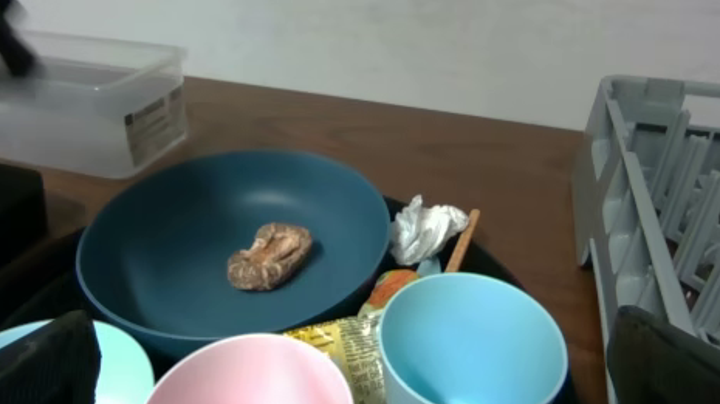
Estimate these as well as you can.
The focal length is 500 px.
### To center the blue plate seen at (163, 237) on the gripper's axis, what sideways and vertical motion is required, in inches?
6 in left and 5 in down

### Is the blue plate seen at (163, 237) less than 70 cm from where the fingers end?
yes

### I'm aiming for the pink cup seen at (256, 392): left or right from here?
left

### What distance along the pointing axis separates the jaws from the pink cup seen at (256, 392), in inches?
3 in

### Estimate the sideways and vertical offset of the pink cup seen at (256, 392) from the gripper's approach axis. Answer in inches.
2 in left and 4 in down

